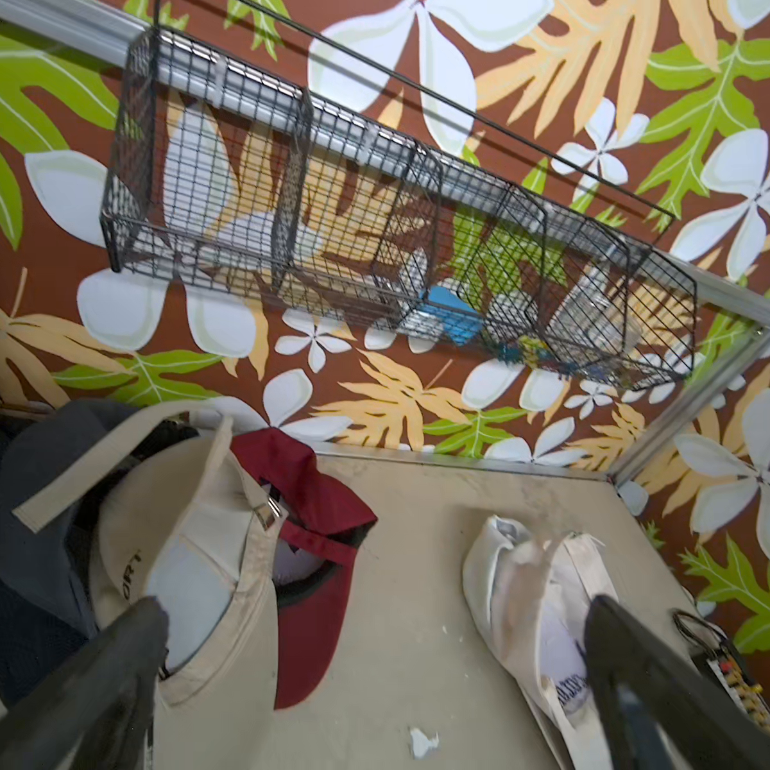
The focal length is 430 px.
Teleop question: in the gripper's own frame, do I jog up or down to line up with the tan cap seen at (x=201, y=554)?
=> Down.
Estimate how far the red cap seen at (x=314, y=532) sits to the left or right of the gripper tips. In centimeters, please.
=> 6.9 cm to the left.
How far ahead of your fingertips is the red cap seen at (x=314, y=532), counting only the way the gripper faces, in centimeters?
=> 27.3 cm.
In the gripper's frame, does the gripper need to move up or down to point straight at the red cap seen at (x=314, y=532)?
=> Down.
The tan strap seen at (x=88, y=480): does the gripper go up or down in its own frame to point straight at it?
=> Down.
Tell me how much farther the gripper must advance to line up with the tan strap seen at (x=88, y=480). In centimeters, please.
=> 15.4 cm.
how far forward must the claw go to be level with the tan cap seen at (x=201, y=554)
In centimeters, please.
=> 21.7 cm.
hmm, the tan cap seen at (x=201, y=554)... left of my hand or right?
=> Left.
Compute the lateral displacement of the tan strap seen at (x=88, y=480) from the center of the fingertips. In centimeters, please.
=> 18.4 cm to the left.
